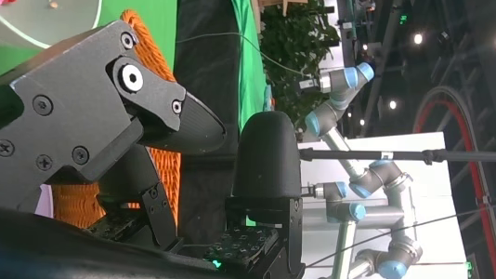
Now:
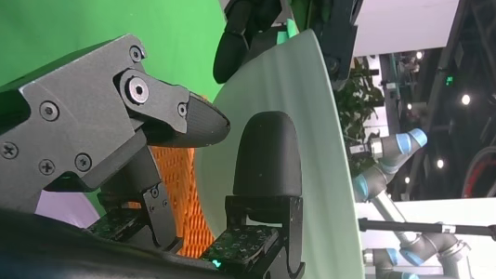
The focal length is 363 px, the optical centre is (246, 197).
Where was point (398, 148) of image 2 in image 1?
[346, 82]
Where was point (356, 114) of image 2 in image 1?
[311, 55]
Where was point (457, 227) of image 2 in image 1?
[394, 153]
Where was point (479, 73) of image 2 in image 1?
[431, 12]
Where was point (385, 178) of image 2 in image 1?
[336, 114]
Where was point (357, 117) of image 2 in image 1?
[312, 58]
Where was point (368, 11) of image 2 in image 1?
out of view
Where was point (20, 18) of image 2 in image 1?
out of view
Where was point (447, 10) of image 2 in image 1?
out of view
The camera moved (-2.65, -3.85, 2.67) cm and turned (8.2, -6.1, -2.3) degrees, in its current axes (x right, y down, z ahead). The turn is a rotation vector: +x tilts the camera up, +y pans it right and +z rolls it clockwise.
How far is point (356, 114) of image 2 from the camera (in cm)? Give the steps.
Match in image 1: (311, 55)
Lens distortion: small
Without the rotation = (311, 55) rotated by (-8.2, 6.1, 2.3) degrees = (353, 113)
Shift in x = 353 − 356 = -3 px, too small to triangulate
Depth ≈ 452.9 cm
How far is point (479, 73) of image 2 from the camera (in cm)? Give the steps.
Match in image 1: (431, 12)
Lens distortion: small
Without the rotation = (431, 12) rotated by (-8.2, 6.1, 2.3) degrees = (476, 72)
Shift in x = 476 − 479 = -3 px, too small to triangulate
Depth ≈ 464.8 cm
